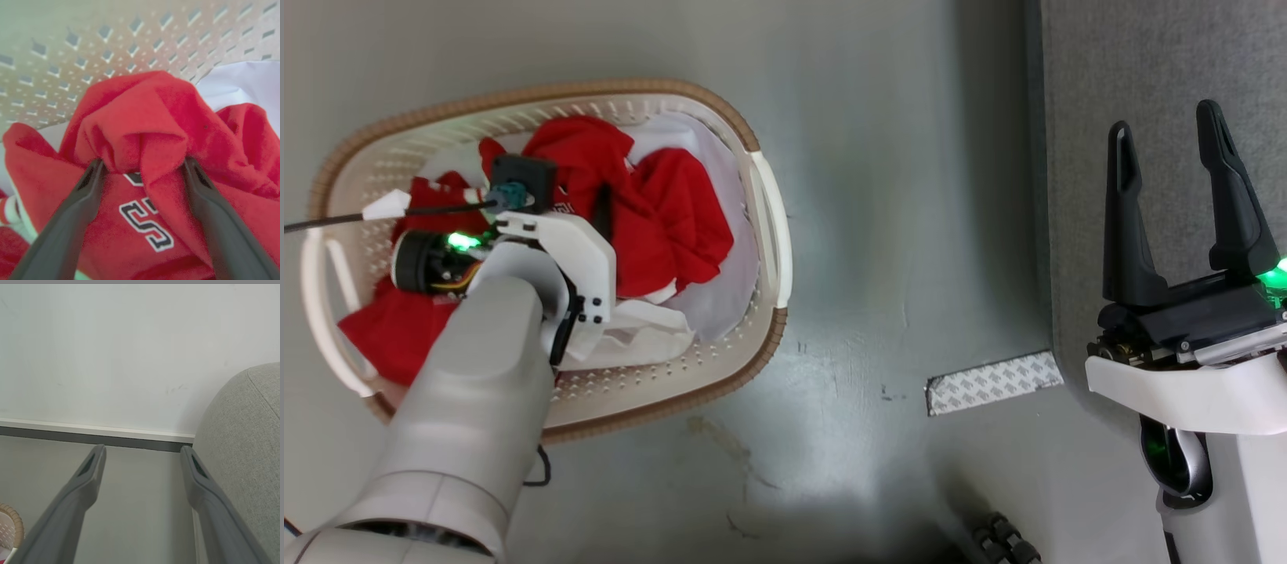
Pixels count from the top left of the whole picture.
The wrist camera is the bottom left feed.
Q: By how much does the camera's distance to the dark skirting strip at [52, 433] exceed its distance to the surface at [229, 336]?
A: Around 8.4 inches deeper.
Q: Tell me if the basket at [10, 513] is farther away than the surface at [115, 319]. Yes or no?
A: no
Q: Determine whether the surface at [20, 372] is located at a distance greater than 10 inches from the camera. Yes or no?
A: yes
